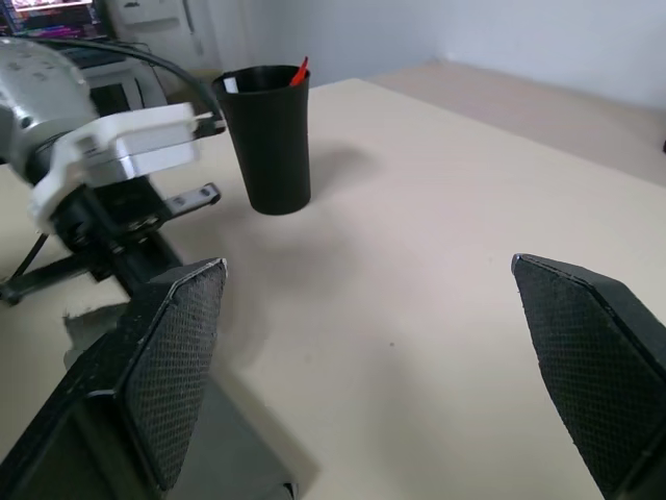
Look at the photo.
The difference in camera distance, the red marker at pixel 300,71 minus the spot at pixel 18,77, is 10.3 cm.
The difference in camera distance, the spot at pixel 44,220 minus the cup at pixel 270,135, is -11.3 cm.
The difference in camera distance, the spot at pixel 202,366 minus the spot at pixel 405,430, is -11.3 cm.
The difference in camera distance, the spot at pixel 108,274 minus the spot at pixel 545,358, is 14.7 cm.
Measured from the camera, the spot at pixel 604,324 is 6.7 cm away.
